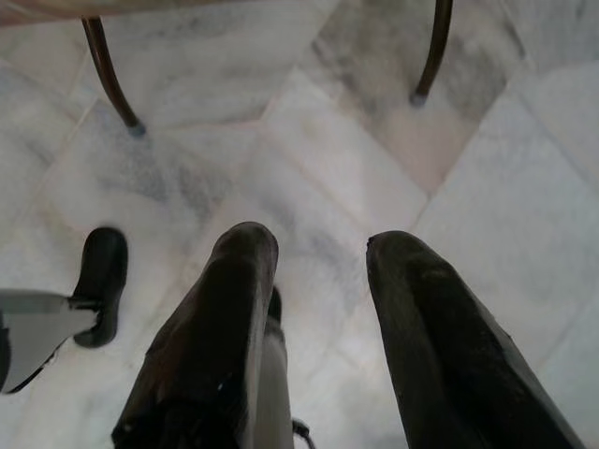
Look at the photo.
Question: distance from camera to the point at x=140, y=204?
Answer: 637 millimeters

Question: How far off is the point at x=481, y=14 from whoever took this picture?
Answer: 653 millimeters

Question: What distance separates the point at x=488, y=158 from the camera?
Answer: 653 millimeters

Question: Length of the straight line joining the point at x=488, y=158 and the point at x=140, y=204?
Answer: 603 millimeters

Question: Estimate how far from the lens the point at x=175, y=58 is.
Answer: 639 millimeters

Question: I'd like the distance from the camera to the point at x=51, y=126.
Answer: 635 millimeters

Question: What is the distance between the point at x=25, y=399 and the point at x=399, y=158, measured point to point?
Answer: 750 millimeters

